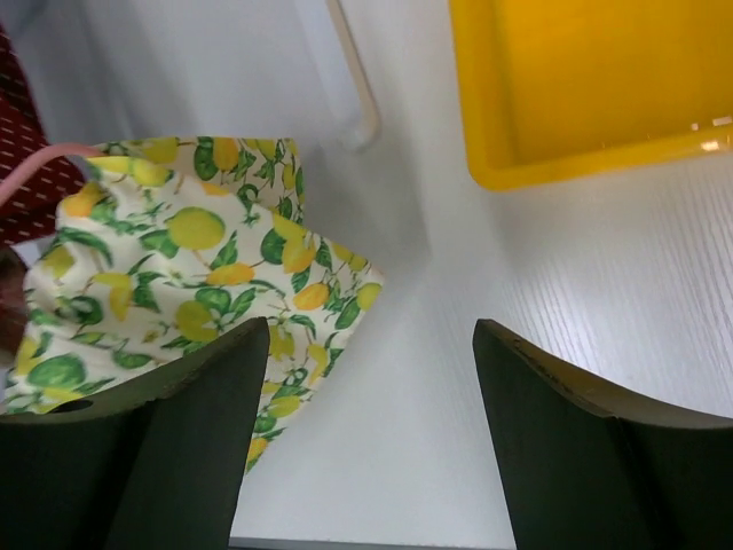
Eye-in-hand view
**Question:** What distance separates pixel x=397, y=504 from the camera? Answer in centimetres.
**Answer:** That's 39.1 centimetres.

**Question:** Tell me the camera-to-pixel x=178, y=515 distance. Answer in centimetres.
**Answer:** Estimated at 8.7 centimetres.

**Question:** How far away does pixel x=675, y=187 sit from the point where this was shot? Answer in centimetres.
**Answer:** 27.6 centimetres, roughly.

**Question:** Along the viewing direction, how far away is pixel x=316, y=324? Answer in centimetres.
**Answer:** The camera is 27.8 centimetres from pixel x=316, y=324.

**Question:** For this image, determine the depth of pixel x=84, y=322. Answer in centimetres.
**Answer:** Estimated at 21.9 centimetres.

